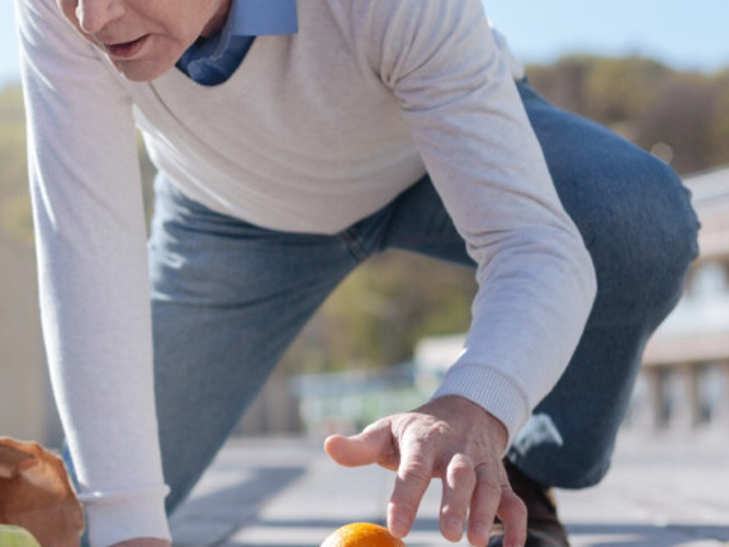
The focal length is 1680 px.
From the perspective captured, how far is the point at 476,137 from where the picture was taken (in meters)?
2.60

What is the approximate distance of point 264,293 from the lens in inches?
135

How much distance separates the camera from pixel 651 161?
3.25 m

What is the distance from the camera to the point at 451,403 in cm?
227

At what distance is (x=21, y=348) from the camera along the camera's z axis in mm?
7812

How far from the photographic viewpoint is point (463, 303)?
74331 mm

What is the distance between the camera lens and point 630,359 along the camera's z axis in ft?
10.6

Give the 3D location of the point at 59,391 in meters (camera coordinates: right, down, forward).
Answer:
(-0.51, 0.20, 2.79)

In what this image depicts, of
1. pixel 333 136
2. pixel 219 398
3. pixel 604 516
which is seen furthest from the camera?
pixel 604 516

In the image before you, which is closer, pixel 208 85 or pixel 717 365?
pixel 208 85

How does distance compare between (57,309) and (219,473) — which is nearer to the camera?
(57,309)

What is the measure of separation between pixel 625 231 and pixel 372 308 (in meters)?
57.2

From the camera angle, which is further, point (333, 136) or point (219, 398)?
point (219, 398)

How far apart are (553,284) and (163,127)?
87cm

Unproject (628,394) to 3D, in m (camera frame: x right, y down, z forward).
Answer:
(0.50, 0.23, 3.28)

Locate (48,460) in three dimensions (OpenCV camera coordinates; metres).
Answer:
(-0.59, 0.35, 3.13)

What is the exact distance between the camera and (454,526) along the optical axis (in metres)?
2.08

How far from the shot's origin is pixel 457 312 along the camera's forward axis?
7338cm

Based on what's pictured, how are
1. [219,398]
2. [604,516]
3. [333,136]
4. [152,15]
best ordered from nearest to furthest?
[152,15] → [333,136] → [219,398] → [604,516]

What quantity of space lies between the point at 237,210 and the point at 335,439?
4.30 ft

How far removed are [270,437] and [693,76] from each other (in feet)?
213

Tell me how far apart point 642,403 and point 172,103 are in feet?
157

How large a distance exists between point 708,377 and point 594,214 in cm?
4412
